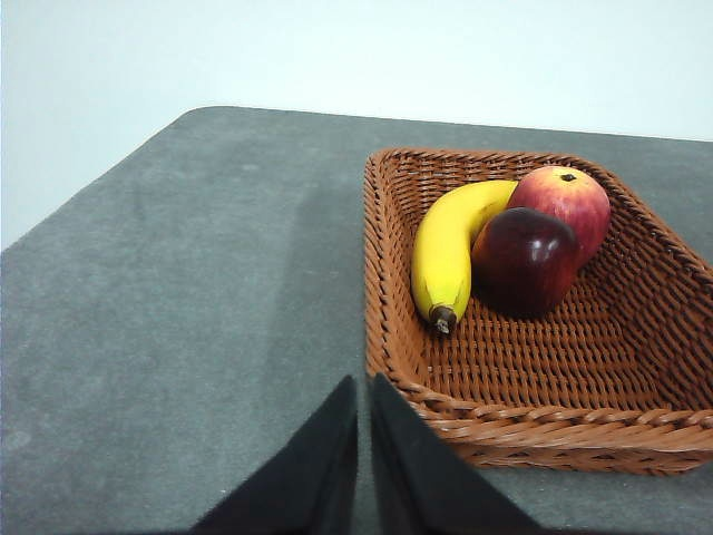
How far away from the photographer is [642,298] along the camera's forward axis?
313 millimetres

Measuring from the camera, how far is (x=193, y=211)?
17.69 inches

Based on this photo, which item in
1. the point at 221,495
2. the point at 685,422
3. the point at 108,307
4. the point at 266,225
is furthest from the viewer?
the point at 266,225

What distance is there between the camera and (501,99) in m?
0.698

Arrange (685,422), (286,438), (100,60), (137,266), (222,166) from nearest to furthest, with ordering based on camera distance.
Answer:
(685,422), (286,438), (137,266), (222,166), (100,60)

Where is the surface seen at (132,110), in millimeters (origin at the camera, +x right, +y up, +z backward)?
(-329, 222, -718)

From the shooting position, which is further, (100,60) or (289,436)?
(100,60)

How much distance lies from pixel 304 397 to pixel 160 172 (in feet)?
1.132

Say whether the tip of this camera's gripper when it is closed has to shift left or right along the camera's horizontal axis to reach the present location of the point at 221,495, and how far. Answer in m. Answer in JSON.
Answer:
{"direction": "left", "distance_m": 0.064}

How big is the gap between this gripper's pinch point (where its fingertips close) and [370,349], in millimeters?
94

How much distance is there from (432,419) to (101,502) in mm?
147

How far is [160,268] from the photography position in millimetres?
371

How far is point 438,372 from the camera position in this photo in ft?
0.918

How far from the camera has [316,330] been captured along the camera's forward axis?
32.0 cm

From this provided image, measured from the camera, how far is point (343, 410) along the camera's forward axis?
101 millimetres

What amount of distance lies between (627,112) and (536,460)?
2.041 ft

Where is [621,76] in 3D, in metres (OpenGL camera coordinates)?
(0.338, 0.254, -0.672)

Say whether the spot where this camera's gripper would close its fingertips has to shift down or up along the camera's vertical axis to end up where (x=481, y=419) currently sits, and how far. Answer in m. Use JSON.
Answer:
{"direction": "down", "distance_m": 0.028}

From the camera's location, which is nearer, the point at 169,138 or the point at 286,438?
the point at 286,438

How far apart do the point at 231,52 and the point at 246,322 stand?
1.598ft

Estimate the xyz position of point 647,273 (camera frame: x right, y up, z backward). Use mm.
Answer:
(176, -4, -317)

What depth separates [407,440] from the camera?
3.49 inches

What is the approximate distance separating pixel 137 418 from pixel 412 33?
0.576 meters

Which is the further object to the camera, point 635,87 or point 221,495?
point 635,87

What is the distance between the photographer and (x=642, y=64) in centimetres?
66.3

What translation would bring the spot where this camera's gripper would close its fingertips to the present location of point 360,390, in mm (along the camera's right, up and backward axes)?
(-4, -38, -155)

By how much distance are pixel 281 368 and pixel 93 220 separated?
0.246 m
